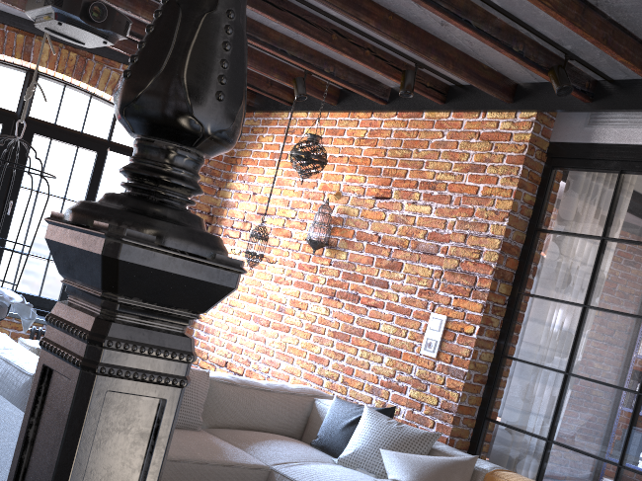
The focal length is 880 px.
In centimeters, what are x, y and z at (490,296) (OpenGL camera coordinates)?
(96, -32, -506)

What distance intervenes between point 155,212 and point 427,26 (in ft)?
12.4

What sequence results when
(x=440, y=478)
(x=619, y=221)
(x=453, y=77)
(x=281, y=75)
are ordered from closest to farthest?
(x=440, y=478), (x=619, y=221), (x=453, y=77), (x=281, y=75)

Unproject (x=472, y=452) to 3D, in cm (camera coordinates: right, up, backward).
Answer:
(88, -123, -509)

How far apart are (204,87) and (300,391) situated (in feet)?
14.8

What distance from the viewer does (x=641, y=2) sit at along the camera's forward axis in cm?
372

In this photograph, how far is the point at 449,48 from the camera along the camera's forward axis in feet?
15.8

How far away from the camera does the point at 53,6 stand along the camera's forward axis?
397 cm

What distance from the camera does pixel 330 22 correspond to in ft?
16.2

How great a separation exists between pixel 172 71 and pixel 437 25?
145 inches

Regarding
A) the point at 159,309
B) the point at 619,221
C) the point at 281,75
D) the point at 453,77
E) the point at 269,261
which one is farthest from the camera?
the point at 269,261

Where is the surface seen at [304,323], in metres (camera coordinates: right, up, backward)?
(-0.12, -0.58, -6.15)

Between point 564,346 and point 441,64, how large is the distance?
65.2 inches

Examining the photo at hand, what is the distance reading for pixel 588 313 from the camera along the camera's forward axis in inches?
189

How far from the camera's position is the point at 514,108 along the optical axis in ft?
17.0

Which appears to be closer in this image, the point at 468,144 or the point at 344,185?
the point at 468,144

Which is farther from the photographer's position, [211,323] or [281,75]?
[211,323]

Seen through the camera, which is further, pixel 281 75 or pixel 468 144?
pixel 281 75

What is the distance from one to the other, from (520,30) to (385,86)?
5.53ft

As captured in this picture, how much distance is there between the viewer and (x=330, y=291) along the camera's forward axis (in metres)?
6.02

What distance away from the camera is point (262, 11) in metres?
4.64

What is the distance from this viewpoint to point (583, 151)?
5043 millimetres

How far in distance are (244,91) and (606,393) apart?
3.93m
